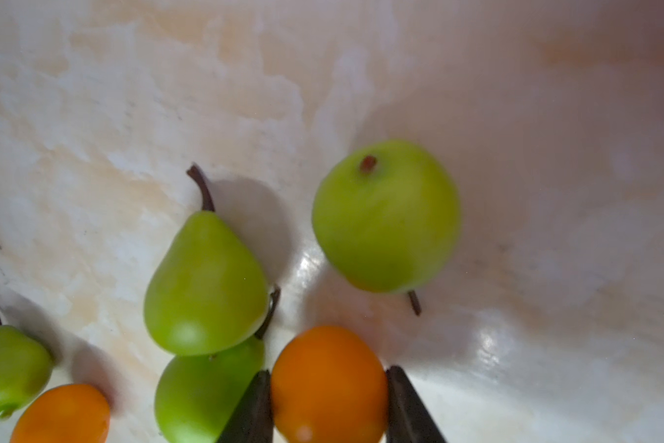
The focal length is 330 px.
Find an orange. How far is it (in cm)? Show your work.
Pixel: (327, 378)
Edge pixels: (271, 402), (387, 396)
Apparent size = sqrt((387 - 271)**2 + (402 - 396)**2) = 116 px
True size ~ 2.9 cm
Distance = focal length * true size / apparent size = 330 * 2.9 / 116 = 8.2 cm
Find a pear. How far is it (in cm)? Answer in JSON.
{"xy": [6, 372], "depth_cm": 13.1}
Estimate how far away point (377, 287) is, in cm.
6.6
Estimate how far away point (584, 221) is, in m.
0.076
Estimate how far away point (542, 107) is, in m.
0.072
